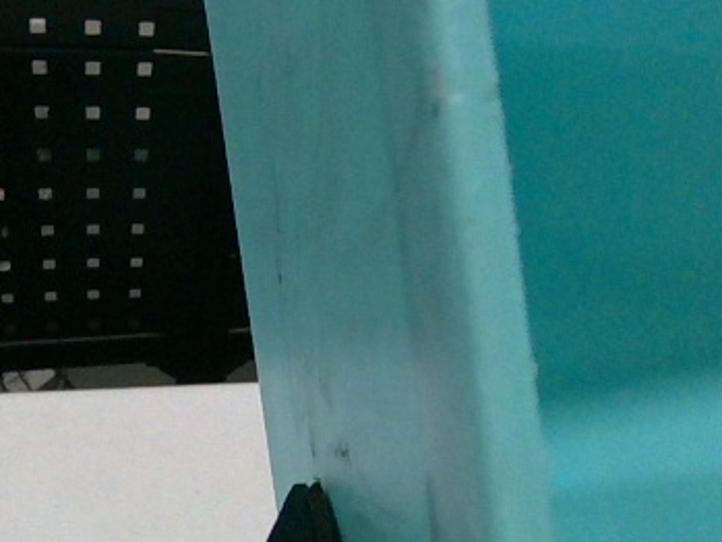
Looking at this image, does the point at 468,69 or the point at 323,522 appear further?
the point at 323,522

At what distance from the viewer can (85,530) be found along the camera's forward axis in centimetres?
32.7

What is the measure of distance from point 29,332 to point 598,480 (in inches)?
25.41

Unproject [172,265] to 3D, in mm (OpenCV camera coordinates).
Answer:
(-163, -4, 715)

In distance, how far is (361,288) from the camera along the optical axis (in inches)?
2.93

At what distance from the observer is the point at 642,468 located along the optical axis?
16.3cm

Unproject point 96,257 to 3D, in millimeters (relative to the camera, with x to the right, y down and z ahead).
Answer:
(-221, -12, 682)

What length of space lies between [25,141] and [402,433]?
594 millimetres

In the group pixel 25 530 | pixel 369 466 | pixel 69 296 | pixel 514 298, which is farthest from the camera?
pixel 69 296

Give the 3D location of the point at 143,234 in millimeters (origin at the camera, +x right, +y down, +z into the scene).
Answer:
(-180, -30, 683)

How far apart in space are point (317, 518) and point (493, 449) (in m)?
0.041

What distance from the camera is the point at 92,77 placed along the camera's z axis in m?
0.576

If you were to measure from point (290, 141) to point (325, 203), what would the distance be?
15mm

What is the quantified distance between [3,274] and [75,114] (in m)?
0.160

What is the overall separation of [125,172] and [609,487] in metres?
0.544

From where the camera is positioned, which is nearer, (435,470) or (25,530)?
(435,470)

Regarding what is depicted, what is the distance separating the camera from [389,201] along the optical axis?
0.064 metres

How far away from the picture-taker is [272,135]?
0.332 feet

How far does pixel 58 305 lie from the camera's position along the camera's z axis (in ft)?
2.304

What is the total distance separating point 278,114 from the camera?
9.8 cm

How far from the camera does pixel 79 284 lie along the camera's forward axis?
0.695 meters

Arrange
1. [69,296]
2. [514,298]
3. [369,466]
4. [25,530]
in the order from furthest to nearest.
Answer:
[69,296] > [25,530] > [369,466] > [514,298]
